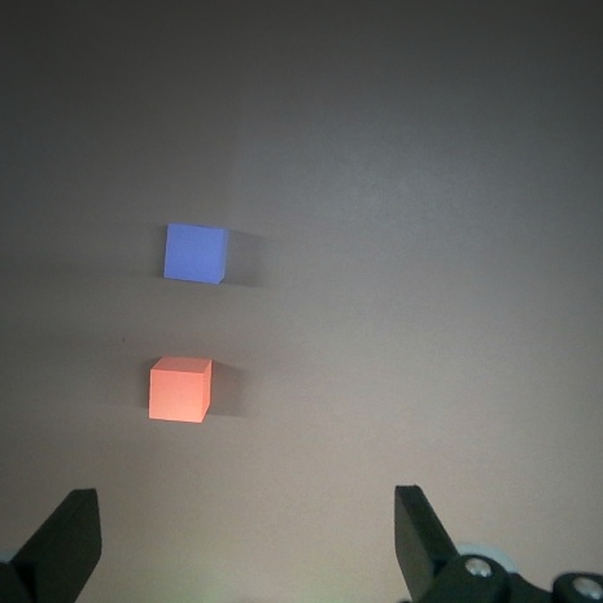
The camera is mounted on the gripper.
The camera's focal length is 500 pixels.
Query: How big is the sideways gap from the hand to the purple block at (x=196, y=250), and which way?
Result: 7.6 centimetres to the left
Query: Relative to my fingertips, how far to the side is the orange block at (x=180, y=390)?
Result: 10.0 centimetres to the left
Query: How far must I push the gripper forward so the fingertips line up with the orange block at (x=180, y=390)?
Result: ~40.5 centimetres
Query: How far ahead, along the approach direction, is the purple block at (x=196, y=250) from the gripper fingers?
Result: ~38.8 centimetres
